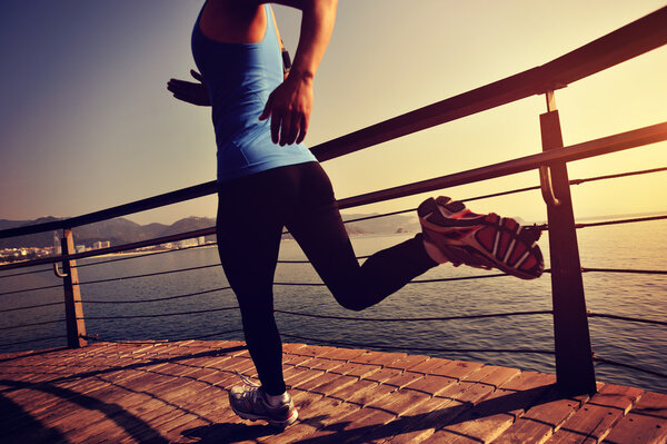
foreground pick, the running shoe located at 479,238 vs the wooden post located at 565,272: The running shoe
distance from camera to the spot at 440,111: 1234mm
nearer the camera, the spot at 477,229 or the spot at 325,225: The spot at 477,229
estimated depth of the spot at 565,216: 1221mm
